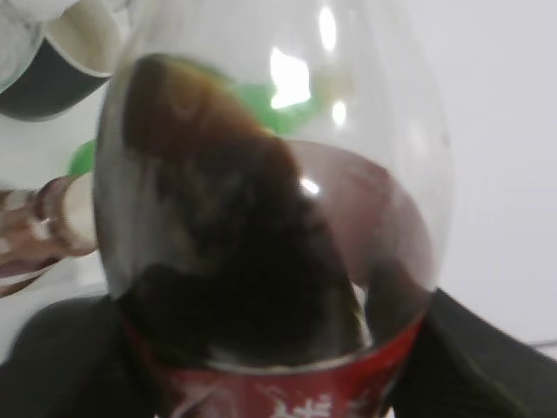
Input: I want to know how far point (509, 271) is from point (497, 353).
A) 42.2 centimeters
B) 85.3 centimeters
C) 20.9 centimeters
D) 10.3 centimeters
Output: A
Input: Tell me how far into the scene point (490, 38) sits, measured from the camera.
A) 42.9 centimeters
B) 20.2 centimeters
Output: A
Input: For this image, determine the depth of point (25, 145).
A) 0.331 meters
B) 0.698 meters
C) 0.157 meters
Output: A
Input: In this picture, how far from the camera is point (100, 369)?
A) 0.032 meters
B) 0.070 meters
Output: B
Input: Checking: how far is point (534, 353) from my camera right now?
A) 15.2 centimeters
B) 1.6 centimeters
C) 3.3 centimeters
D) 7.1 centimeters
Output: D
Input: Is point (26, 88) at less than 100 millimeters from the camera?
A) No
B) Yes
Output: A
